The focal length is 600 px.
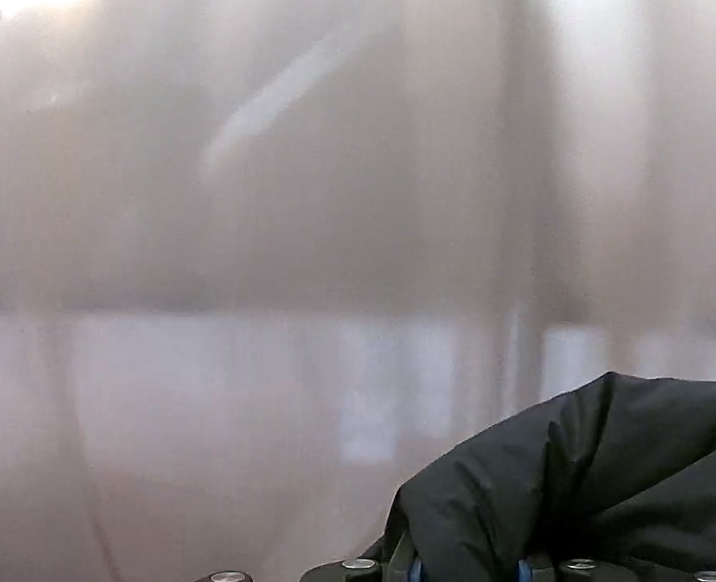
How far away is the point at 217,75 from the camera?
0.60 m

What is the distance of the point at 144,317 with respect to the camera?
2.075ft

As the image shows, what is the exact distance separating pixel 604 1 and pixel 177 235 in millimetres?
513

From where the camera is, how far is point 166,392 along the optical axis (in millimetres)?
640

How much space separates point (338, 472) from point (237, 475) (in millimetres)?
117

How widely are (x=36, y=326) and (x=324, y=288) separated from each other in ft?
1.16

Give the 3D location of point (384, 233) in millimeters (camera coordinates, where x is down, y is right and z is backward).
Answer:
(-58, 26, -600)

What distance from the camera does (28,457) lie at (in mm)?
660

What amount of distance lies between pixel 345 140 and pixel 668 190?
0.34 metres

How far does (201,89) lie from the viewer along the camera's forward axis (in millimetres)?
599

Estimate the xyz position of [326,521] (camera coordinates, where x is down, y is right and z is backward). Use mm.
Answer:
(257, -40, -638)

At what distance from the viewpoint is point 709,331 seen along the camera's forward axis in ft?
1.87

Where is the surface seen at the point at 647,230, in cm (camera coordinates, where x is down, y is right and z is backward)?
(-7.2, 29.6, -56.8)

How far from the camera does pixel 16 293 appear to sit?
0.64m

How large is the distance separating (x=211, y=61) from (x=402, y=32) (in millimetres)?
199

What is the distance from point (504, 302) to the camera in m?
0.60

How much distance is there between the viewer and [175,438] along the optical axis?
64.5 cm

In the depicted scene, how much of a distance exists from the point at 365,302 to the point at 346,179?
12.7 cm
